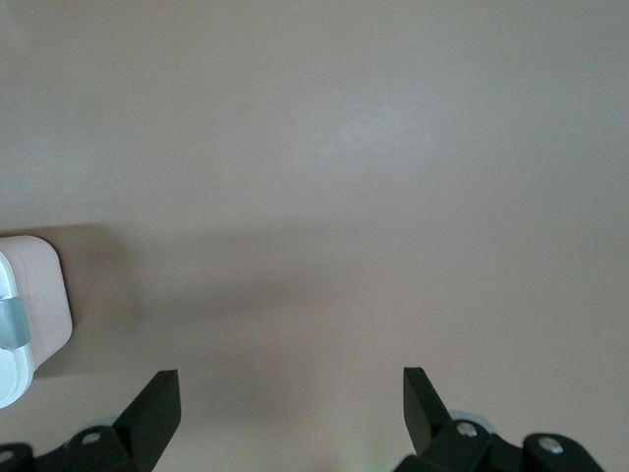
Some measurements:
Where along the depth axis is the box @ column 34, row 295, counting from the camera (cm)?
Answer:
Maybe 53.0 centimeters.
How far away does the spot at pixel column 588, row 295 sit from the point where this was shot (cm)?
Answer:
It's about 62.7 centimeters away.
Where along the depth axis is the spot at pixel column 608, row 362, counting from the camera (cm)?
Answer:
Approximately 64.7 centimeters.
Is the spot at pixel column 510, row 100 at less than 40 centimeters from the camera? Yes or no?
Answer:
No.
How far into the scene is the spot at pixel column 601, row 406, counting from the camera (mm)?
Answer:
661 millimeters from the camera.
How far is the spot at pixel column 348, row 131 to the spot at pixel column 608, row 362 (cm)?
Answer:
It comes to 59.3 centimeters.
